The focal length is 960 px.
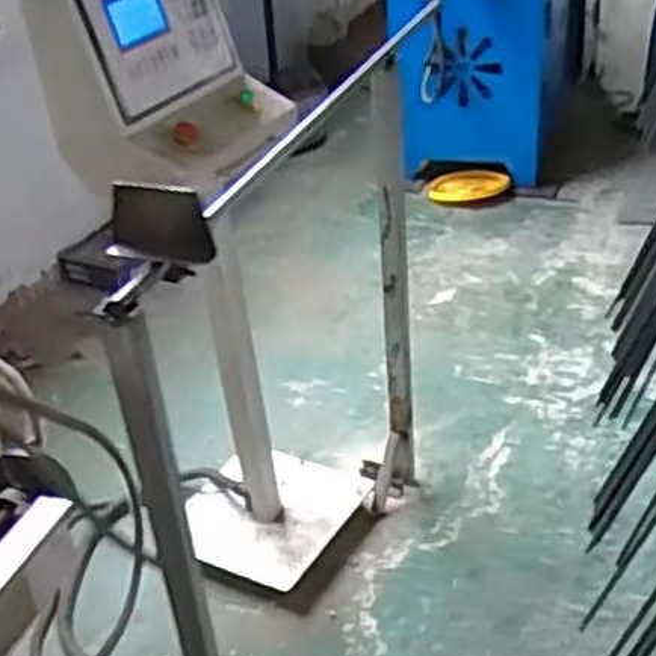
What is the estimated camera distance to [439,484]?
2319mm

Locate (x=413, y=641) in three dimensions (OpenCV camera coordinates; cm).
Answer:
(17.5, 63.9, 191.1)

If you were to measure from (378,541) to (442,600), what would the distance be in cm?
21.9

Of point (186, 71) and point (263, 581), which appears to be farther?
point (263, 581)

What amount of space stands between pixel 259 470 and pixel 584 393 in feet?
3.149

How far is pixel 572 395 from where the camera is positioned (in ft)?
8.486

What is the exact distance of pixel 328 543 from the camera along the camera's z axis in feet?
6.943

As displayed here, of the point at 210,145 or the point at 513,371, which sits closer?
the point at 210,145

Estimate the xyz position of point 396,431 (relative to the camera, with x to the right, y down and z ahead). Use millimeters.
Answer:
(161, 244, 2251)

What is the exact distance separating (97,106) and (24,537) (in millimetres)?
707

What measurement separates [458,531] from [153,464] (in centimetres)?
116.9

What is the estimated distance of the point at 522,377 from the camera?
2.712 meters

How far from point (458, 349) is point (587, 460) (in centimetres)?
65.5

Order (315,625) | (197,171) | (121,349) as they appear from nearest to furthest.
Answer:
(121,349) → (197,171) → (315,625)

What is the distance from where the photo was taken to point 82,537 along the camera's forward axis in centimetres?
204.1

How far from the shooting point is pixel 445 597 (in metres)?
2.024

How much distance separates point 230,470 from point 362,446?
0.336m

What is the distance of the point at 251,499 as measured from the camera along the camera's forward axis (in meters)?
2.134

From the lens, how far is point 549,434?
8.072 feet

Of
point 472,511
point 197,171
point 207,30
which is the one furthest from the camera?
point 472,511

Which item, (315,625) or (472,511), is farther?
(472,511)

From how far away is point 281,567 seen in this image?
201.0cm

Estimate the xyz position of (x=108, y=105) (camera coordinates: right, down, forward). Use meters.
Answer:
(-0.357, -0.357, 1.604)
